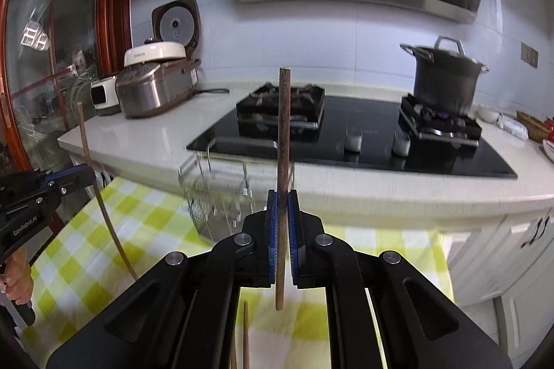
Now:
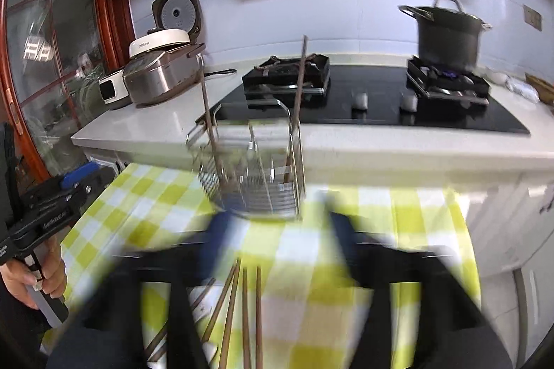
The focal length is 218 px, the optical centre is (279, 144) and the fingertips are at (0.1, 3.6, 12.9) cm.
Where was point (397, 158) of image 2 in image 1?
[386, 203]
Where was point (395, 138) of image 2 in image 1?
[385, 184]
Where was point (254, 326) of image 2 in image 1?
[241, 357]
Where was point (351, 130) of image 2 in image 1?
[342, 173]
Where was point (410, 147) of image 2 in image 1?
[398, 193]
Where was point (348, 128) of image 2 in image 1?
[339, 170]
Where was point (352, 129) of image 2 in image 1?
[344, 172]
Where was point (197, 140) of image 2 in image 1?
[189, 175]
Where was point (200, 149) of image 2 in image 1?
[192, 187]
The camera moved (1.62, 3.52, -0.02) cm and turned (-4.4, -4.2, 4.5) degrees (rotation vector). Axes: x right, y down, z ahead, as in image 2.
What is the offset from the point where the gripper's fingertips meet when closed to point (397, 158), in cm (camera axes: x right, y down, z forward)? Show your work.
Match in image 1: (386, 203)
Lens distortion: too large to triangulate
Depth by eye ≈ 29.1 cm
Right of the camera ≈ 17.5 cm
Down from the camera ≈ 2.1 cm
From the fingertips = (right, down, depth) − fingertips = (17.5, 2.1, 29.1) − (0.1, 3.6, 12.9) = (17.4, -1.5, 16.2) cm
Between the fingers? no
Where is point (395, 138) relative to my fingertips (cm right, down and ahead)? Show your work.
Match in image 1: (385, 184)
Lens distortion: too large to triangulate
Depth by eye ≈ 31.2 cm
Right of the camera ≈ 18.5 cm
Down from the camera ≈ -0.9 cm
From the fingertips = (right, down, depth) − fingertips = (18.5, -0.9, 31.2) − (0.1, 3.6, 12.9) = (18.4, -4.5, 18.3) cm
Between the fingers? no
